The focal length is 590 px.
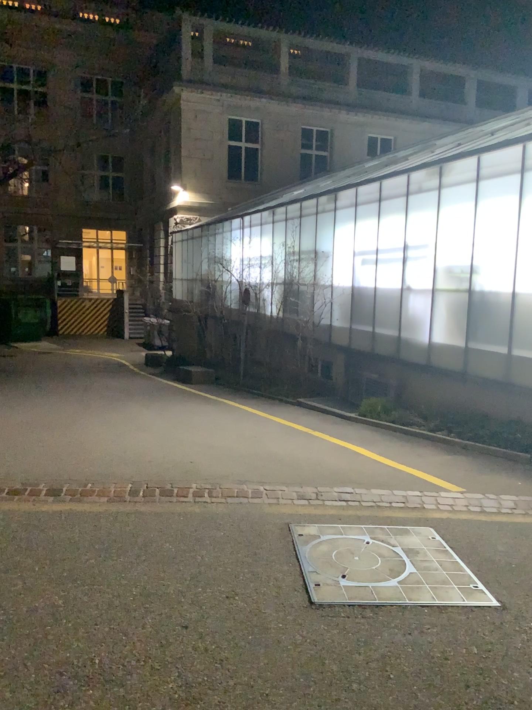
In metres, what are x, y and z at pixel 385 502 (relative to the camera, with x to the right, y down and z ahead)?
(0.97, 1.25, 4.74)

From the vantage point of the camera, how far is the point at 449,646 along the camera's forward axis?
2906 mm

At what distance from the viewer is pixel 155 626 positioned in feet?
9.65

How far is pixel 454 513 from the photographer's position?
4.59 meters

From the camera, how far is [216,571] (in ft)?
11.7

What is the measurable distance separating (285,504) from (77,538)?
5.25ft

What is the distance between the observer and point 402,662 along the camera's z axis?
2758mm

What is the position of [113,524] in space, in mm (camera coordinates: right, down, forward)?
(-1072, 1253, 4168)

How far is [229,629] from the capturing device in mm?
2949

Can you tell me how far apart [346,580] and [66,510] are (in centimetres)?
215

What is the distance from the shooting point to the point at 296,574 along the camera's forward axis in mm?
3555

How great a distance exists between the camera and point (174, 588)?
333 cm

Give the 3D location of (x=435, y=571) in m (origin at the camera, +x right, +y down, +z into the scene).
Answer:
(1.06, 1.39, 3.65)

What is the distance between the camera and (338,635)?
2.94 m
